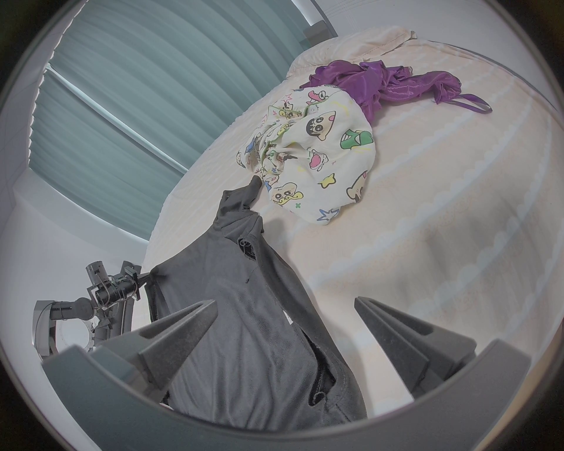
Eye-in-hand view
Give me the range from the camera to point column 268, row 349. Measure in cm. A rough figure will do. Around 16 centimeters
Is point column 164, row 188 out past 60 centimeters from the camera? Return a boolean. True
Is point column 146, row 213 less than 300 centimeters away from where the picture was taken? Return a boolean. True
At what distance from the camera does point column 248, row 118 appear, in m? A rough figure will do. Around 0.70 meters
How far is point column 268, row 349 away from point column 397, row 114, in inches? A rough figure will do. Around 16 inches
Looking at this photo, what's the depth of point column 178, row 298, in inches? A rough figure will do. Around 13 inches
